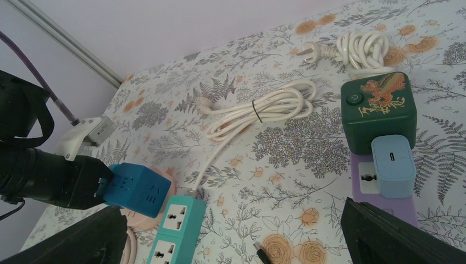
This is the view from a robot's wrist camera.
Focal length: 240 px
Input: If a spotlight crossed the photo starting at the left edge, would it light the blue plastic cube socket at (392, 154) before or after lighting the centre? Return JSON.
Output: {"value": "after"}
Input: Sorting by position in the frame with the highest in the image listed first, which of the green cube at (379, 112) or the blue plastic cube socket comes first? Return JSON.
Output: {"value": "the green cube"}
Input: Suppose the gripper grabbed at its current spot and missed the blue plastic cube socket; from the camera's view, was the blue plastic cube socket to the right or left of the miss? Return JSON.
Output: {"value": "right"}
